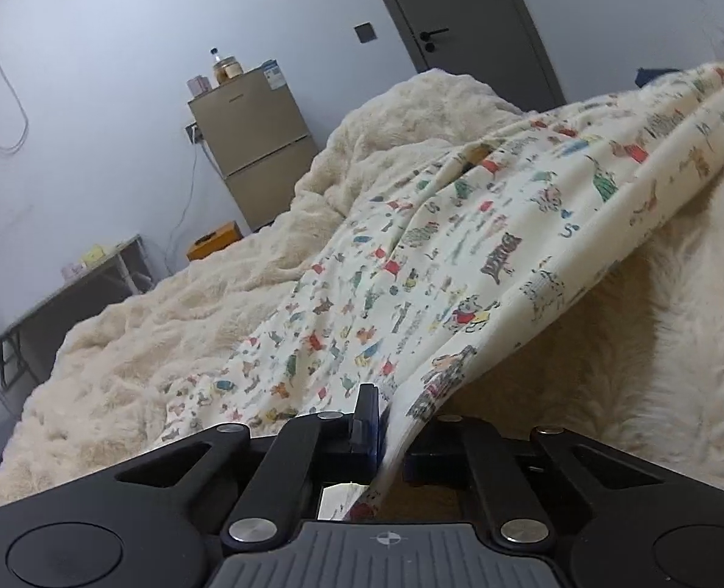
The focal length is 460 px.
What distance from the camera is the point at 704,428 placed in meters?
0.08

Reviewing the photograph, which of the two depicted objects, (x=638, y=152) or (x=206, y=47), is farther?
(x=206, y=47)

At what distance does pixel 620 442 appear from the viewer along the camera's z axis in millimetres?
105

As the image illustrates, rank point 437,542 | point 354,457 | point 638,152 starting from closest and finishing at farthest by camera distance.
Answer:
point 437,542, point 354,457, point 638,152

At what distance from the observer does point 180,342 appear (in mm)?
752

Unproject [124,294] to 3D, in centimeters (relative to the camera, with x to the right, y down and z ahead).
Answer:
(-101.4, 0.2, 176.5)

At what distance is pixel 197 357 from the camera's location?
0.66 metres

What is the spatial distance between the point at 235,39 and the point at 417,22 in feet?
2.91

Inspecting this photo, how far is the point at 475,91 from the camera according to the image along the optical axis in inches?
33.58

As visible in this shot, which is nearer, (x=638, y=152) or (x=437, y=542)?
(x=437, y=542)

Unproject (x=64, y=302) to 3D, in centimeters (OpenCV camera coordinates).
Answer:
(-137.9, 4.2, 179.7)

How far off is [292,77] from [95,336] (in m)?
1.46

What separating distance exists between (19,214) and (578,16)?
2911mm

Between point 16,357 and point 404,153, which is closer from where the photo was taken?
point 404,153

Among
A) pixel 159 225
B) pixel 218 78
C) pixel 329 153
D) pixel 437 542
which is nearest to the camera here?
pixel 437 542

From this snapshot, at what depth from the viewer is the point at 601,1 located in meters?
1.57

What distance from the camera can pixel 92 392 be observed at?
2.490 ft

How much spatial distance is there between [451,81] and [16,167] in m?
2.09

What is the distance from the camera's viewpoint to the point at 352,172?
859mm

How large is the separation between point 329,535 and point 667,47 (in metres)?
2.15

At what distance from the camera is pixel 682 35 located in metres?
1.30

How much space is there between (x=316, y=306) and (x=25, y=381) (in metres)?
2.14

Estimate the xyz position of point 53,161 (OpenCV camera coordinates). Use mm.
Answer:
(-1494, -627, 1778)
